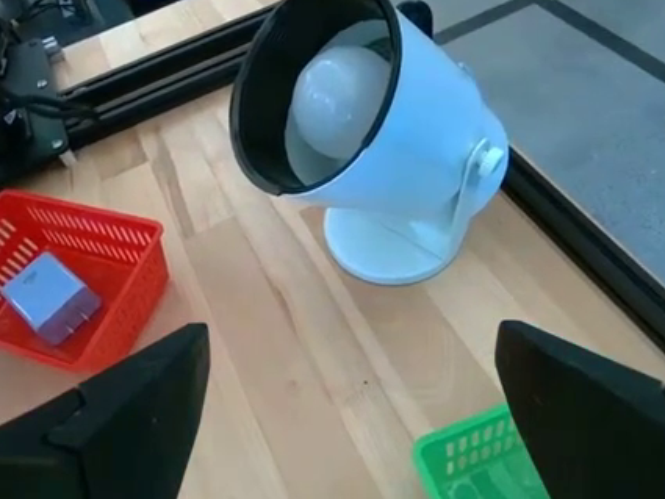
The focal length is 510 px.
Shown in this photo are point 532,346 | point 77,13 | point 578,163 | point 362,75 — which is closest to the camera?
point 532,346

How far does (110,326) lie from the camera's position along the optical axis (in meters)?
0.312

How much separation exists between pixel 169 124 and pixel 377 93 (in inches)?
12.07

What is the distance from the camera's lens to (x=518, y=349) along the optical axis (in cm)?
9.8

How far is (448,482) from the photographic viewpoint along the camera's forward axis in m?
0.282

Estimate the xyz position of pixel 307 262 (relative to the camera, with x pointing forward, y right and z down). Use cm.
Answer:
(38.3, -1.9, 0.9)

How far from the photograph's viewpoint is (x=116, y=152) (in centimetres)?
47.8

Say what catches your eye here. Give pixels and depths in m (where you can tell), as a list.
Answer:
- red basket [130,297]: 0.327 m
- white lamp [359,129]

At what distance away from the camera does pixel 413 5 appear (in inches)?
19.38

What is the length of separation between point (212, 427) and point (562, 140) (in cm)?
152.8

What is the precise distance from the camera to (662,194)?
141.4cm

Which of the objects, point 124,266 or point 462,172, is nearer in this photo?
point 462,172

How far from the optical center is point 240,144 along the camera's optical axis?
0.902ft

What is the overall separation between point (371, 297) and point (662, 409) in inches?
11.53

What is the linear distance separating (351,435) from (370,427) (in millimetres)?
12

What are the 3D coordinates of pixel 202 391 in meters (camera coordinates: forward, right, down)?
(0.100, -0.026, 0.028)

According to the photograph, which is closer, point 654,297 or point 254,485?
point 254,485

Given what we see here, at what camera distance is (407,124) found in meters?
0.230
